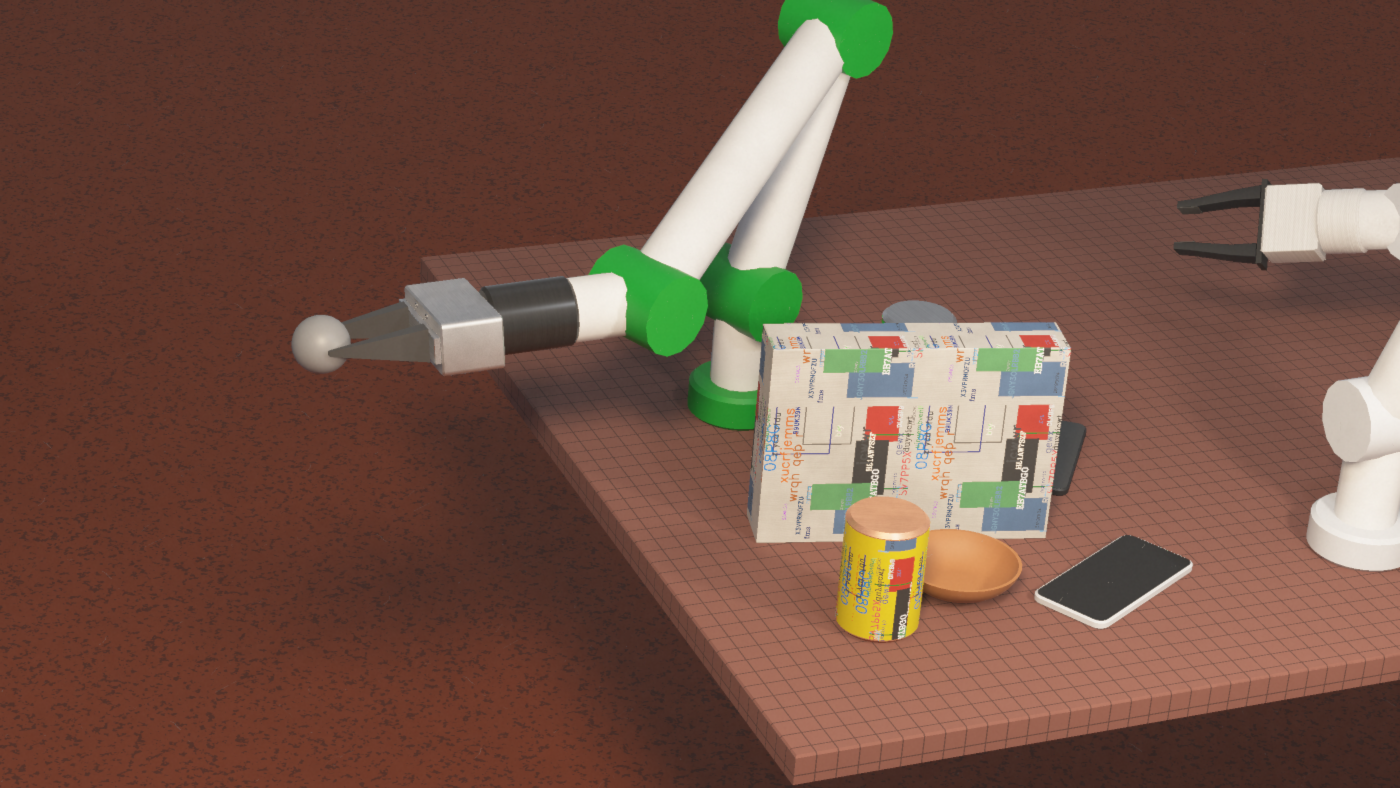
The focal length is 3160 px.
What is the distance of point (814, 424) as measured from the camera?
112.61 inches

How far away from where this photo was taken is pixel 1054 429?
9.520 feet

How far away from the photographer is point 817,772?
2613mm

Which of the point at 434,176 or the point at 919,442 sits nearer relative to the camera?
the point at 919,442

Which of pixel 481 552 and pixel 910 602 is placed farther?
pixel 481 552

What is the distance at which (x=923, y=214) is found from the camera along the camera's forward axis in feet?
11.867

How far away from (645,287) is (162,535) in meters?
1.783

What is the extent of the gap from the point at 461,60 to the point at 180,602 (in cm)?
207.7

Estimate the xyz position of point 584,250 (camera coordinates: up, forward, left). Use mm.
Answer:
(157, 3464, 127)

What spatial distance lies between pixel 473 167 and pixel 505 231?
27.8 centimetres

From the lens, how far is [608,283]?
276.3 cm

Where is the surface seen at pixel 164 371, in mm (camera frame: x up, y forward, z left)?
(34, 4811, 815)

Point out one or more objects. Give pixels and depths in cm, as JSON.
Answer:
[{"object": "box", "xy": [906, 425], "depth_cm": 287.6}, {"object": "can", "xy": [882, 569], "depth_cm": 272.8}]

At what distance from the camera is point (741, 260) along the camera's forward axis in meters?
3.058

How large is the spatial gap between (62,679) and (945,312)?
1.457m

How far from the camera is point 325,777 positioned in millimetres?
3870

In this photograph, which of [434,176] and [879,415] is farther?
[434,176]

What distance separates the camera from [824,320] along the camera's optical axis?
3346mm
